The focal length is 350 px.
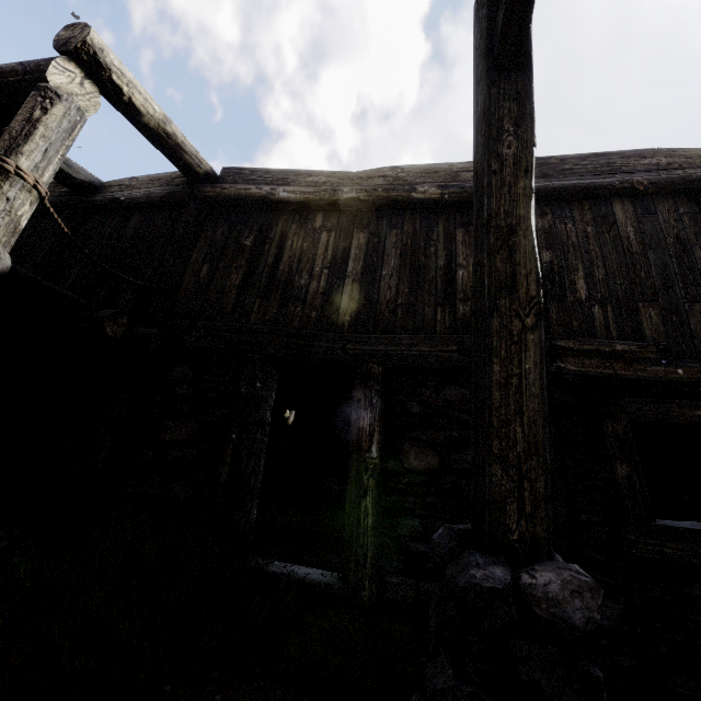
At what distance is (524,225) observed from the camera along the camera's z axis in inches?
73.7

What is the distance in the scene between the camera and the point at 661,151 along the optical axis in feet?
15.4

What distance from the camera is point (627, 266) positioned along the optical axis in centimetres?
416

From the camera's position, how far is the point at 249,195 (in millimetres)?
5453

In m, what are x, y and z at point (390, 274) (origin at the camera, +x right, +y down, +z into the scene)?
(0.53, -1.01, 4.66)

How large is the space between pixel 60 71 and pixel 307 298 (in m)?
3.35

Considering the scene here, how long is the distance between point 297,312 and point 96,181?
4809 millimetres

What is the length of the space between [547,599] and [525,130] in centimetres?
233

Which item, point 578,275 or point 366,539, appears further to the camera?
point 578,275

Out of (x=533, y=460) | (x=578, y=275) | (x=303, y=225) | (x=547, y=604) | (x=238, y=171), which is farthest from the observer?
(x=238, y=171)

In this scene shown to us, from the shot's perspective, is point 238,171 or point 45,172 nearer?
point 45,172

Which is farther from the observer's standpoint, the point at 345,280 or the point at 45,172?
the point at 345,280

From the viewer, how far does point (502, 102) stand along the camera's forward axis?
6.74ft

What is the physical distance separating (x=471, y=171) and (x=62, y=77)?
16.2 feet

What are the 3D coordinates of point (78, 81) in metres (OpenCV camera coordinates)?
(-2.88, -2.84, 3.70)

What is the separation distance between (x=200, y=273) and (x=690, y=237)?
20.7 feet

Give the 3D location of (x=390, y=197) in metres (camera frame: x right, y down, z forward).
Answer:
(0.58, -2.21, 5.08)

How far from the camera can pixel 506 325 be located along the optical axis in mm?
1757

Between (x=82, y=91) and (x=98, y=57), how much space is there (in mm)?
380

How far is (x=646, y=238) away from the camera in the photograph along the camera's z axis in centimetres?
427

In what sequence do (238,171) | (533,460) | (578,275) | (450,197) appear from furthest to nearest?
1. (238,171)
2. (450,197)
3. (578,275)
4. (533,460)

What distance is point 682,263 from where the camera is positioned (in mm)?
4086

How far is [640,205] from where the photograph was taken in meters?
4.46
